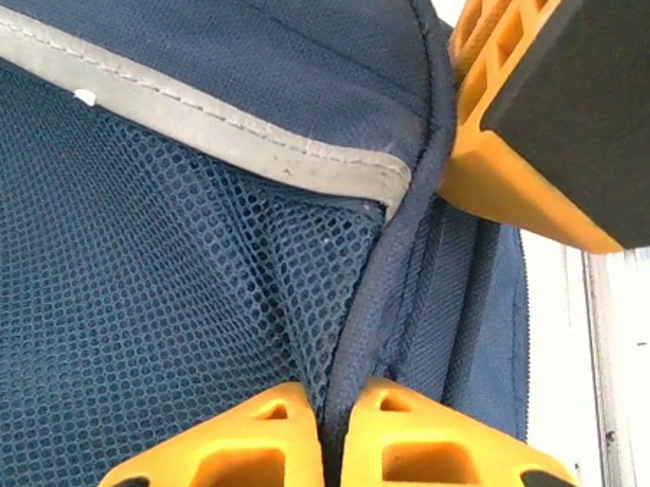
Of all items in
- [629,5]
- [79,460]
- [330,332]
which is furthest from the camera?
[79,460]

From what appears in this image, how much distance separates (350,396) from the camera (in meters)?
0.083

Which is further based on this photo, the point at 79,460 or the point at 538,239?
the point at 538,239

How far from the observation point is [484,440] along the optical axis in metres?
0.072

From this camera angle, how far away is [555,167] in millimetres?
87

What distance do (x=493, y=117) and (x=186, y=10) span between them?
5.8 centimetres

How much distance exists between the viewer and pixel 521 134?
0.273 ft

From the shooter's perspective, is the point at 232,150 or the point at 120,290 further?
the point at 120,290

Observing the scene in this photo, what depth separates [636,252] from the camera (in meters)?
0.314

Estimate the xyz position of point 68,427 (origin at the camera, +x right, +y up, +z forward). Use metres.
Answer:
(-0.050, -0.036, 0.111)

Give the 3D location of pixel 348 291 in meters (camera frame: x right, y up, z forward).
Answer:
(0.004, -0.007, 0.088)

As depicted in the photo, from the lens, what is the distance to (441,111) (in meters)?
0.096

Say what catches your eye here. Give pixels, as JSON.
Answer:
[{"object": "mesh pocket", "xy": [85, 291]}]

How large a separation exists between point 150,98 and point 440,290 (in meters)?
0.065

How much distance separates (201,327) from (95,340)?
0.078ft

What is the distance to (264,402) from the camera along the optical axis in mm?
83

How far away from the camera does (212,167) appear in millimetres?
108
